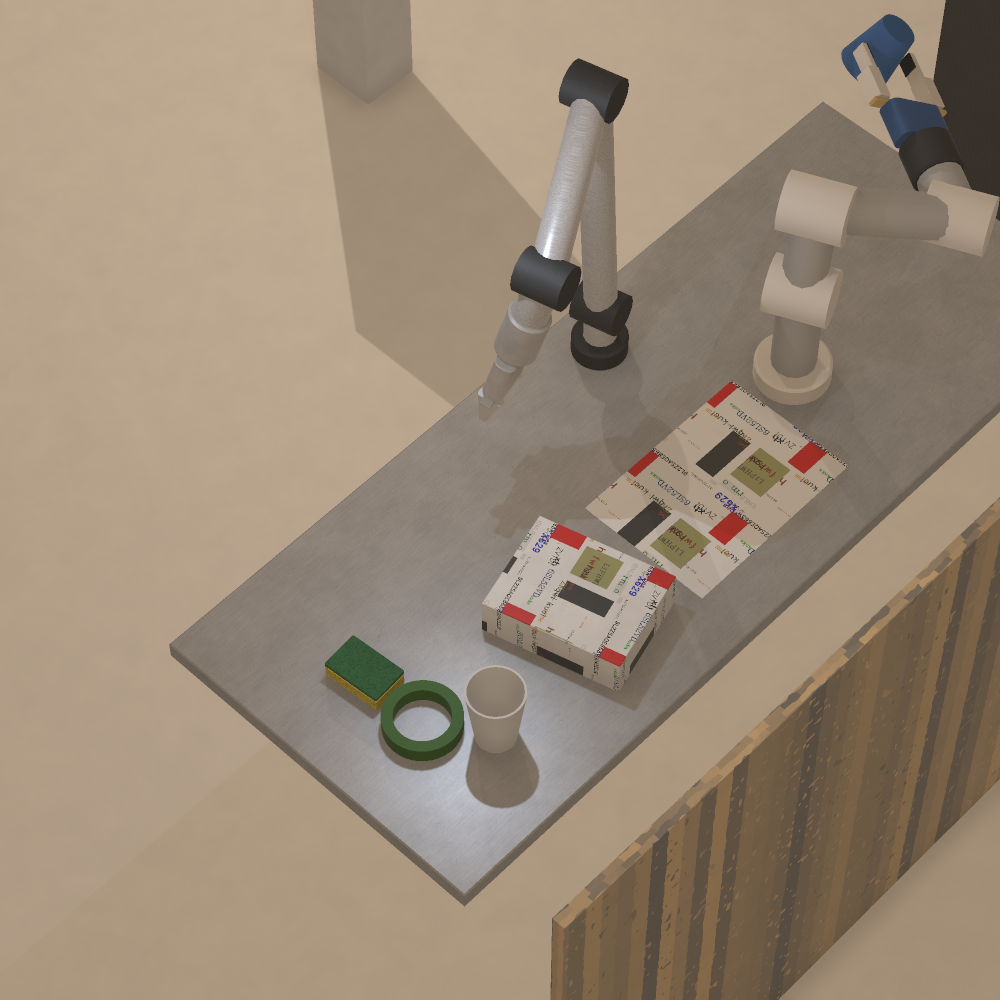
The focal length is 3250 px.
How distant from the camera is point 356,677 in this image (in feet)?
13.663

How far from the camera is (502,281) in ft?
18.000

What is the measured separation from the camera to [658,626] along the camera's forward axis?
4236 millimetres

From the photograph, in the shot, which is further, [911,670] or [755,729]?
[911,670]

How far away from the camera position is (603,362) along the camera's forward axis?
4.465m

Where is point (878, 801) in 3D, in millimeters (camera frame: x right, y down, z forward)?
(523, 417, 4497)

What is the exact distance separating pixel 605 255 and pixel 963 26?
1.044 meters

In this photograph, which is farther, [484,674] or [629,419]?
[629,419]

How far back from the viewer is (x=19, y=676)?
16.522ft

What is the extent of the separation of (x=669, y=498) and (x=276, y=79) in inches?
66.81

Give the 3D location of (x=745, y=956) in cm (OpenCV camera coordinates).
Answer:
(33.6, 62.5, 445.2)

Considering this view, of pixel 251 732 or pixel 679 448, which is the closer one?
pixel 679 448

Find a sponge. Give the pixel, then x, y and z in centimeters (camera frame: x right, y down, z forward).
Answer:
(364, 672), at (-17.4, 22.1, 416.9)

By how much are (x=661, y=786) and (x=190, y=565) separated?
2.752 feet

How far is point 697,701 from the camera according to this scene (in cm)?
500.6

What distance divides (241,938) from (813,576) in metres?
1.074

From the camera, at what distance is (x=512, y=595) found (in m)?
4.195

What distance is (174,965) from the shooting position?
474.8cm
